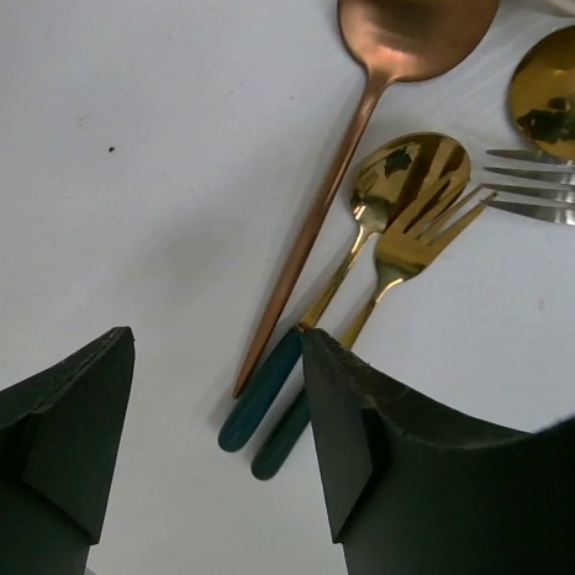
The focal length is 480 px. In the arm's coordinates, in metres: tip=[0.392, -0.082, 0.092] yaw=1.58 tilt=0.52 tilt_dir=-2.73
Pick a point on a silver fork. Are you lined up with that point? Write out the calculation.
Silver fork: pixel (563, 186)
Where the gripper would land: (256, 256)
Error right in the picture ≈ 0.113 m
Error up in the picture ≈ 0.036 m
Picture right, in the arm's axes = (cos(yaw), sin(yaw)) = (cos(1.58), sin(1.58)) = (-0.009, 1.000)
Picture up, in the arm's axes = (-sin(yaw), cos(yaw)) = (-1.000, -0.009)
Move = error right × picture right + error up × picture up = 0.113 × (-0.009, 1.000) + 0.036 × (-1.000, -0.009) = (-0.037, 0.113) m
New position = tip + move = (0.392, -0.082) + (-0.037, 0.113) = (0.355, 0.031) m
Distance to move = √((-0.037)² + 0.113²) = 0.119 m
Lined up (within 0.02 m)? 0.119 ≥ 0.02, so no
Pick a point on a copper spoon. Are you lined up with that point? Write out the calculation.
Copper spoon: pixel (378, 83)
Where the gripper would land: (256, 256)
Error right in the picture ≈ 0.045 m
Error up in the picture ≈ 0.072 m
Picture right, in the arm's axes = (cos(yaw), sin(yaw)) = (cos(1.58), sin(1.58)) = (-0.009, 1.000)
Picture up, in the arm's axes = (-sin(yaw), cos(yaw)) = (-1.000, -0.009)
Move = error right × picture right + error up × picture up = 0.045 × (-0.009, 1.000) + 0.072 × (-1.000, -0.009) = (-0.072, 0.044) m
New position = tip + move = (0.392, -0.082) + (-0.072, 0.044) = (0.320, -0.038) m
Distance to move = √((-0.072)² + 0.044²) = 0.084 m
Lined up (within 0.02 m)? 0.084 ≥ 0.02, so no
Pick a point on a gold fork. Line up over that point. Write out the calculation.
Gold fork: pixel (430, 233)
Where the gripper would land: (256, 256)
Error right in the picture ≈ 0.070 m
Error up in the picture ≈ 0.015 m
Picture right, in the arm's axes = (cos(yaw), sin(yaw)) = (cos(1.58), sin(1.58)) = (-0.009, 1.000)
Picture up, in the arm's axes = (-sin(yaw), cos(yaw)) = (-1.000, -0.009)
Move = error right × picture right + error up × picture up = 0.070 × (-0.009, 1.000) + 0.015 × (-1.000, -0.009) = (-0.016, 0.070) m
New position = tip + move = (0.392, -0.082) + (-0.016, 0.070) = (0.376, -0.012) m
Distance to move = √((-0.016)² + 0.070²) = 0.072 m
Lined up before the move (within 0.02 m)? 0.072 ≥ 0.02, so no
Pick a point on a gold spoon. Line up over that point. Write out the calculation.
Gold spoon: pixel (411, 179)
Where the gripper would land: (256, 256)
Error right in the picture ≈ 0.059 m
Error up in the picture ≈ 0.037 m
Picture right, in the arm's axes = (cos(yaw), sin(yaw)) = (cos(1.58), sin(1.58)) = (-0.009, 1.000)
Picture up, in the arm's axes = (-sin(yaw), cos(yaw)) = (-1.000, -0.009)
Move = error right × picture right + error up × picture up = 0.059 × (-0.009, 1.000) + 0.037 × (-1.000, -0.009) = (-0.038, 0.059) m
New position = tip + move = (0.392, -0.082) + (-0.038, 0.059) = (0.354, -0.023) m
Distance to move = √((-0.038)² + 0.059²) = 0.070 m
Lined up before the move (within 0.02 m)? 0.070 ≥ 0.02, so no
